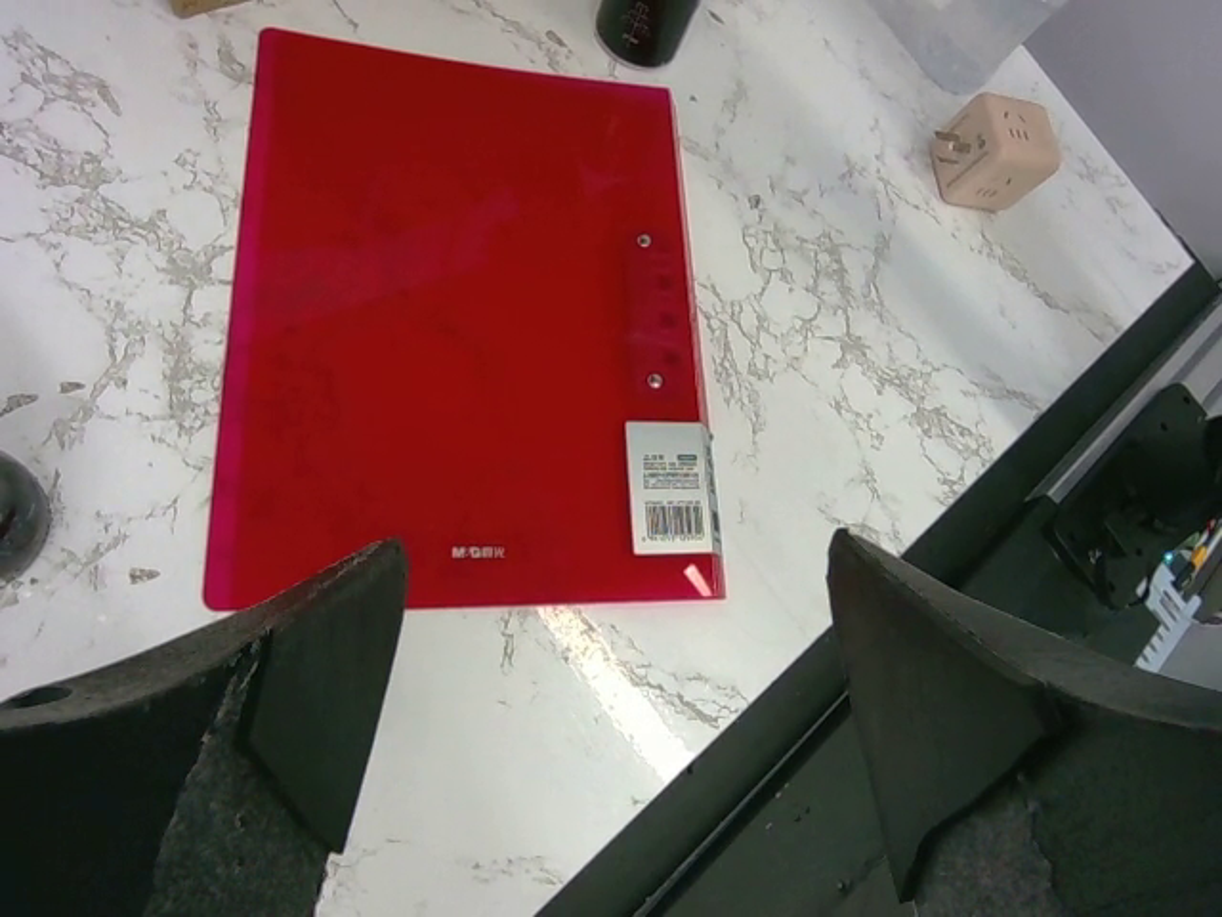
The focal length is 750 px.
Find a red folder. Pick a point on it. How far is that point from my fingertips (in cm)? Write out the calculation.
Where the fingertips would meet: pixel (613, 556), depth ≈ 14.9 cm
Red folder: pixel (464, 319), depth ≈ 38.8 cm
Ahead = object depth − fingertip depth = 38.8 − 14.9 = 23.9 cm
Right of the fingertips ≈ -8.0 cm
Down from the fingertips ≈ -9.2 cm
Straight-line distance = √(ahead² + right² + down²) = √(23.9² + (-8.0)² + (-9.2)²) = 26.8 cm
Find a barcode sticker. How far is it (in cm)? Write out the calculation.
Pixel: (673, 491)
Edge pixels: (669, 422), (676, 552)
Size in the image = √((676 − 669)² + (552 − 422)²) = 130 px
Real size ≈ 6.9 cm
Distance from the camera = focal length × real size ÷ size in the image = 750 × 6.9 ÷ 130 = 39.8 cm
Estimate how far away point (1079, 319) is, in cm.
55.3
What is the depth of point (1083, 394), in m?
0.535
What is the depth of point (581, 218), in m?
0.428
